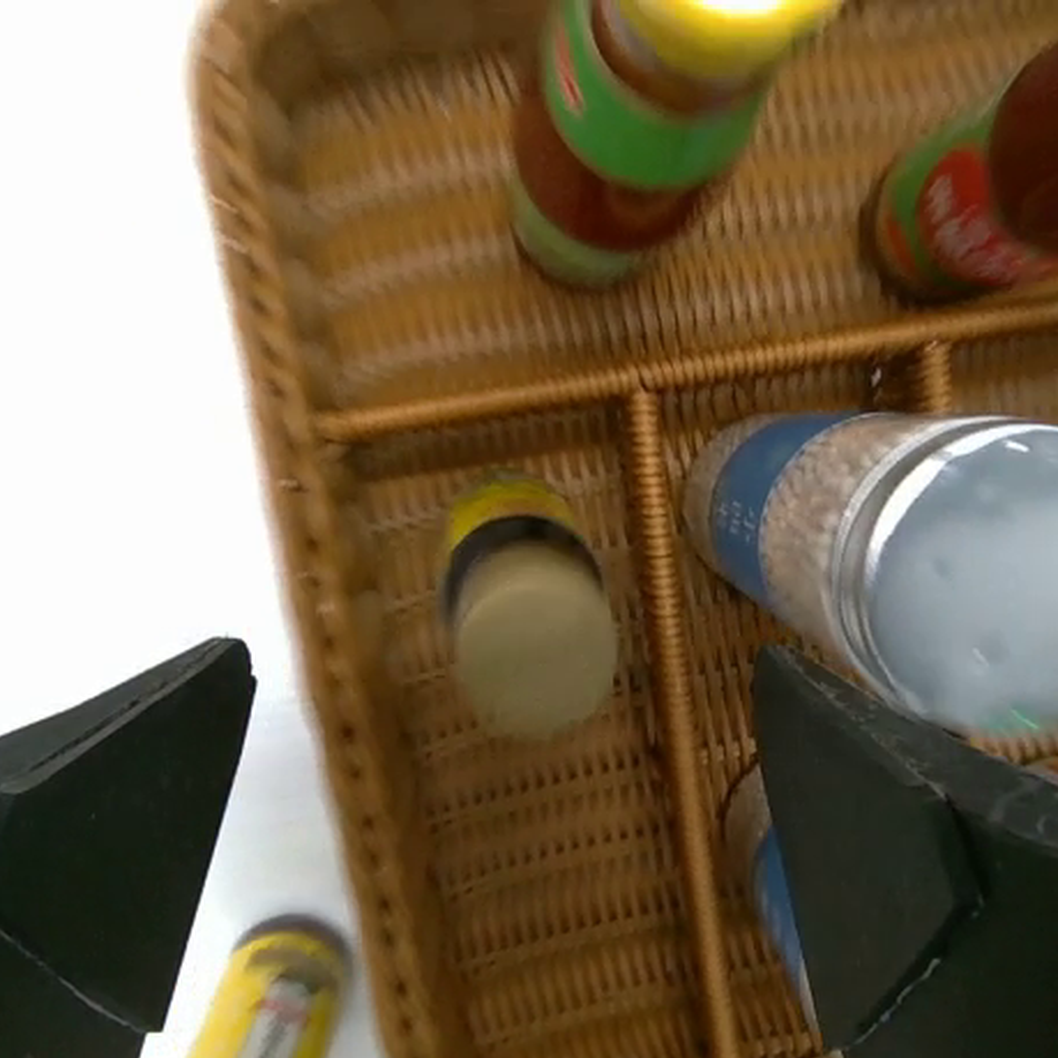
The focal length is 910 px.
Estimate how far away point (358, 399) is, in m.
0.30
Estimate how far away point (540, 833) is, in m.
0.32
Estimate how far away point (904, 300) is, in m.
0.29
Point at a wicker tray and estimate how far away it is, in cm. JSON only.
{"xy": [570, 950], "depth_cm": 32.7}
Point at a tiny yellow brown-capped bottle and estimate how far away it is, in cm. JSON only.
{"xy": [257, 1054], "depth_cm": 25.5}
